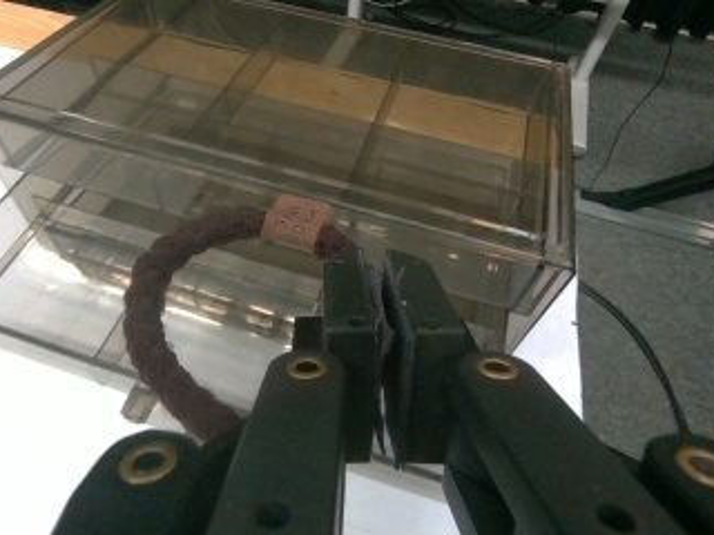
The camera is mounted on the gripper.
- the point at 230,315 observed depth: 25 cm
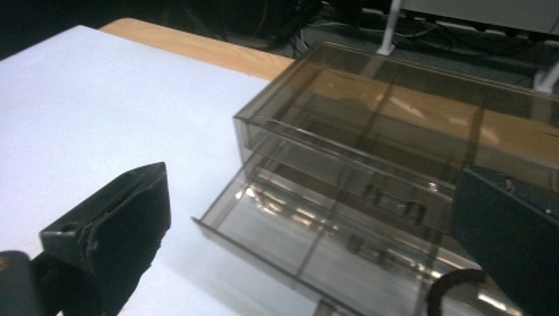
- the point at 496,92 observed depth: 22 cm
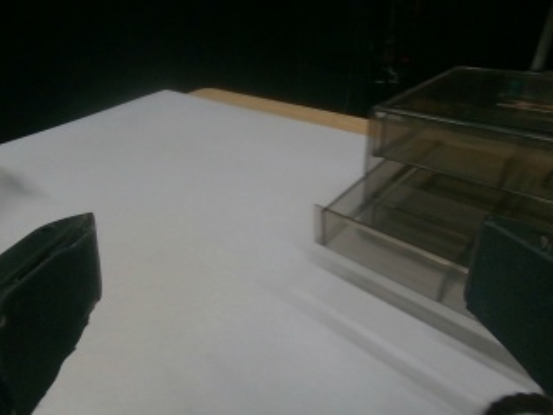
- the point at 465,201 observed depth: 23 cm
